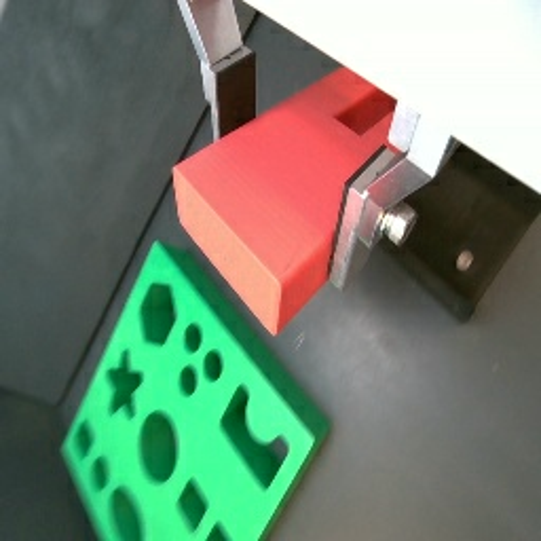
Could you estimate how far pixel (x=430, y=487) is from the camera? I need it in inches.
roughly 10.6 in
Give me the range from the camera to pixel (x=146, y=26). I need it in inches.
roughly 14.5 in
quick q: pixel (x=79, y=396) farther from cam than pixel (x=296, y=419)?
yes
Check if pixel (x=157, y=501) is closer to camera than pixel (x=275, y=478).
no
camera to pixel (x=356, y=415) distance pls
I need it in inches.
roughly 11.8 in
